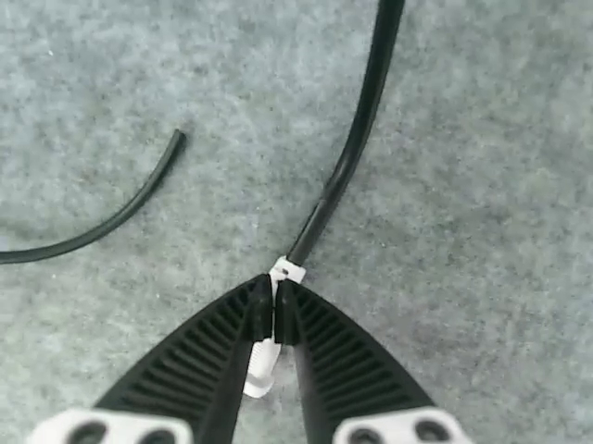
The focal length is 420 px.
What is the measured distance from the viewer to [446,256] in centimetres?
13.2

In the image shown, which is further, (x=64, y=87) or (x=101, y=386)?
(x=101, y=386)

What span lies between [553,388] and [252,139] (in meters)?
0.132

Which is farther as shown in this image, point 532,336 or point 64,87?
point 532,336

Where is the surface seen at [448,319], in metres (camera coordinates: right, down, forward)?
(0.046, 0.032, 0.136)

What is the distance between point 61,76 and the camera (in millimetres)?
116

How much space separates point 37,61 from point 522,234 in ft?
0.492

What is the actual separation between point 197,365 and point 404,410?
0.142 ft

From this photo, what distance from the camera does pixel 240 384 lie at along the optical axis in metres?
0.101

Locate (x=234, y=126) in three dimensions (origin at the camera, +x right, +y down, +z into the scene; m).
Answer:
(-0.021, -0.028, 0.121)

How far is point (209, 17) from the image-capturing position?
0.375 feet

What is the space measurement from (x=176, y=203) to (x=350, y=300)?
0.062 meters

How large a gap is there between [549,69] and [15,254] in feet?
0.537

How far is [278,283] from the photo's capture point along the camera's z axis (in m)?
0.127

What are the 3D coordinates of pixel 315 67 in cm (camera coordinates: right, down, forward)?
(0.3, -4.4, 11.8)

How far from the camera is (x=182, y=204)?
0.125m

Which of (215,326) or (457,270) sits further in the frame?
(457,270)

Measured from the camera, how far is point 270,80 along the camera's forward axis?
0.118 metres

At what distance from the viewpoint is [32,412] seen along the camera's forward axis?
0.139m

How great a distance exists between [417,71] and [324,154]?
3.5 centimetres

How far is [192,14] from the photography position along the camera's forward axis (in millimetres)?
114
